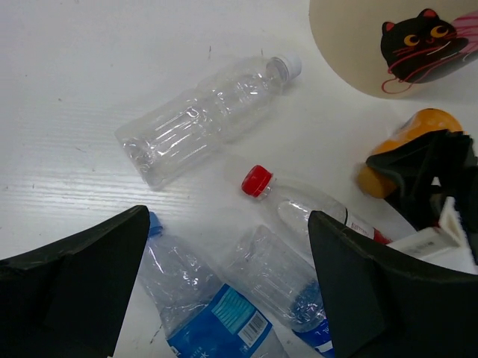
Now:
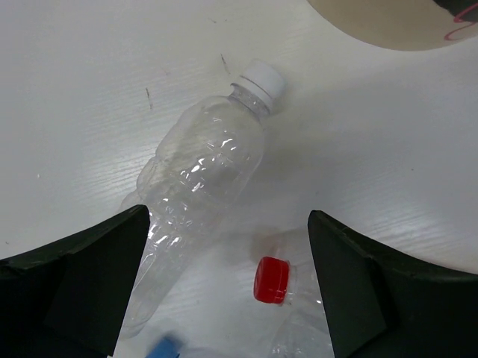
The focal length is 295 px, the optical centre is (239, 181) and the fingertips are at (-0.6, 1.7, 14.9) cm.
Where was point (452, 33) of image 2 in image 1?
[385, 83]
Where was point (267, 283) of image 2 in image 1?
[252, 180]
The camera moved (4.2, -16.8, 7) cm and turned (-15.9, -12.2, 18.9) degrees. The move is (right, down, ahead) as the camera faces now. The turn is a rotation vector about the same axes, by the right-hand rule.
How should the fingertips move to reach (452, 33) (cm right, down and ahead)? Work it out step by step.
Same point in image 1: (385, 83)
Lens distortion: small
With the camera's turn undone = (385, 83) rotated by (15.9, 12.2, -18.9) degrees = (440, -117)
Disparity in y = -117 - 33 = -150 px
Pixels from centre = -117 - 181 = -298 px
Depth = (focal length * move down - pixels from centre * move ahead) / disparity = (295 * (-16.8) - (-298) * 7) / (-150) = (-4956 - (-2086)) / (-150) = -2870 / (-150) = 19.1 cm
Right of the camera ≈ 14.1 cm
Down from the camera ≈ -9.8 cm
Offset = (right, down, depth) - fingertips = (14.1, -9.8, 19.1) - (-0.6, 1.7, 14.9) = (14.7, -11.5, 4.2) cm
Between the fingers? no
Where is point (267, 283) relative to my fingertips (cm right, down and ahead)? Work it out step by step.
Same point in image 1: (252, 180)
Lens distortion: small
With the camera's turn undone = (252, 180) rotated by (15.9, 12.2, -18.9) degrees = (302, 80)
Disparity in y = 80 - 283 = -203 px
Pixels from centre = 80 - 181 = -101 px
Depth = (focal length * move down - pixels from centre * move ahead) / disparity = (295 * (-16.8) - (-101) * 7) / (-203) = (-4956 - (-707)) / (-203) = -4249 / (-203) = 20.9 cm
Right of the camera = (x - centre x) * depth / focal length = (267 - 239) * 20.9 / 295 = 2.0 cm
Down from the camera = (y - centre y) * depth / focal length = (283 - 181) * 20.9 / 295 = 7.2 cm
Offset = (right, down, depth) - fingertips = (2.0, 7.2, 20.9) - (-0.6, 1.7, 14.9) = (2.6, 5.5, 6.0) cm
Between the fingers? no
